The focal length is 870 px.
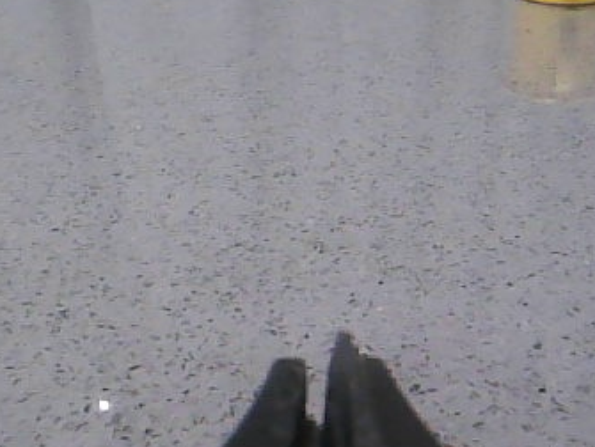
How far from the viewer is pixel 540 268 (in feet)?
0.927

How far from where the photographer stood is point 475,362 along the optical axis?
23.9cm

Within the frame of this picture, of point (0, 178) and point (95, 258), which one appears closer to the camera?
point (95, 258)

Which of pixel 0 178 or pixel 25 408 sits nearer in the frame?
pixel 25 408

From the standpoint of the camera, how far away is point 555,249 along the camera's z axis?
29.4cm

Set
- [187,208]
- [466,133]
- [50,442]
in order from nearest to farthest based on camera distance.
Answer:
1. [50,442]
2. [187,208]
3. [466,133]

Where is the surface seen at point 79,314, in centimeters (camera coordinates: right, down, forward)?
(-6.6, 2.8, 26.7)

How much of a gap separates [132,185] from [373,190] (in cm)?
9.6

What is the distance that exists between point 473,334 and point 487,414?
3.5 cm

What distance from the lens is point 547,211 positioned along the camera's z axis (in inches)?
12.54

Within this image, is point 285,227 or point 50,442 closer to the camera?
point 50,442

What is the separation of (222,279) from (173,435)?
0.075 meters

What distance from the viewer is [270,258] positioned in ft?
0.965

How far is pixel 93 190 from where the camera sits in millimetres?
347

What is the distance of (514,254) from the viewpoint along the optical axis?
291 mm

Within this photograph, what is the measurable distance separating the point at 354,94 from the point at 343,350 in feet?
1.078

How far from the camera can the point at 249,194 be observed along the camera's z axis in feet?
1.113

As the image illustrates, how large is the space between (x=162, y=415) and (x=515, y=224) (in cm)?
15.1

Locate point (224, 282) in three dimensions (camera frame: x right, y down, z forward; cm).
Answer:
(-2.3, 1.9, 28.1)

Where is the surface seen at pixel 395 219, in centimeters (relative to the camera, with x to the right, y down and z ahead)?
(3.6, -0.2, 31.7)

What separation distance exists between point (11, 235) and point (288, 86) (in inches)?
7.38

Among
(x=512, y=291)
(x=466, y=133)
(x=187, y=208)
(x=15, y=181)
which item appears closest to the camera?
(x=512, y=291)

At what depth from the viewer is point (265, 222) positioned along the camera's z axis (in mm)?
318
